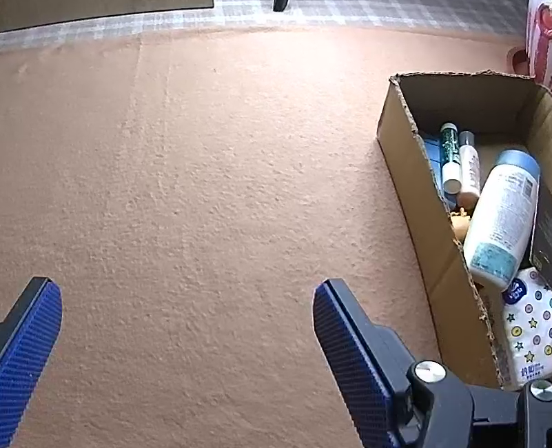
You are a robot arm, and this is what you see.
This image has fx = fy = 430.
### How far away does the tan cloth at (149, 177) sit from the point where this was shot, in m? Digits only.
0.322

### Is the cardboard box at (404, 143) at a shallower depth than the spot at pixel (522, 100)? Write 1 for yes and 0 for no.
1

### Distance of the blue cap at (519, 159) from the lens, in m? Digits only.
0.311

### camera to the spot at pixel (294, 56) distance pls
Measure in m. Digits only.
0.420

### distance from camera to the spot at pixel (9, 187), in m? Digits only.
0.305

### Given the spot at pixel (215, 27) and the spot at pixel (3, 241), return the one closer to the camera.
spot at pixel (3, 241)

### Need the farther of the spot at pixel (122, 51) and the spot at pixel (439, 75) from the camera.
spot at pixel (122, 51)

